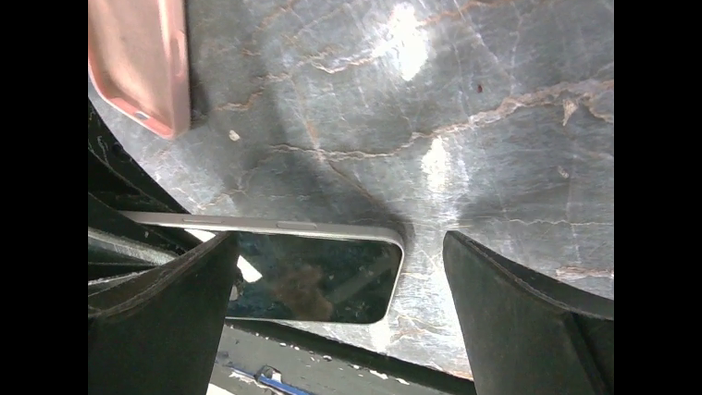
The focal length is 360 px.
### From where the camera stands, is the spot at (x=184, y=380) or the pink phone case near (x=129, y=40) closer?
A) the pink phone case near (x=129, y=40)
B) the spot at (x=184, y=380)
B

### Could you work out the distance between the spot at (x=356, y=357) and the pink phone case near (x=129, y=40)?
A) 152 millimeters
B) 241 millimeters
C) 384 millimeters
B

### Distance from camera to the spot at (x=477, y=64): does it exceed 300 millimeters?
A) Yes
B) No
B

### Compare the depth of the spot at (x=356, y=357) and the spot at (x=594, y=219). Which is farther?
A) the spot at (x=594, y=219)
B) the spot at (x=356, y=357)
B

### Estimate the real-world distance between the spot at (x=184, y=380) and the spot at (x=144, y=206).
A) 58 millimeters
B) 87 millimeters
B

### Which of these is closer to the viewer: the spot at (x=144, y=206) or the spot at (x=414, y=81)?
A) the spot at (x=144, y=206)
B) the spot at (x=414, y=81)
B

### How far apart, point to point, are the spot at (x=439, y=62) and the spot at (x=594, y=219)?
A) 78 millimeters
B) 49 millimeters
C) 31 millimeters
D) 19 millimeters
A

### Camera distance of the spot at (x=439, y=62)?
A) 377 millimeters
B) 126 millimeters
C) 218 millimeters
B

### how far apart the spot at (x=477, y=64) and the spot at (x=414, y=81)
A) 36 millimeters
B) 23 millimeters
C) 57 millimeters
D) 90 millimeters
B

